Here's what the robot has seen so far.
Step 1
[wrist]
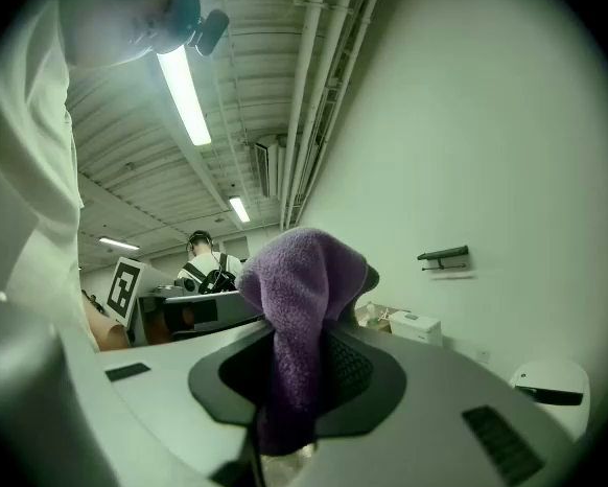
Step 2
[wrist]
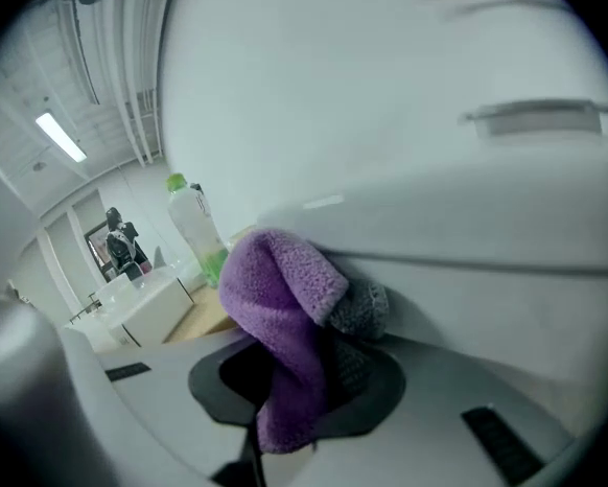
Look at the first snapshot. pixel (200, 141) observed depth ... 114.8 centimeters
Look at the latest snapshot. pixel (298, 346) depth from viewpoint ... 8.0 centimeters
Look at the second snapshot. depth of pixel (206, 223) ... 21.9 centimeters
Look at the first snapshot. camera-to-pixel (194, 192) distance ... 230.3 centimeters
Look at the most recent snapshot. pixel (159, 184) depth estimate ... 198.5 centimeters
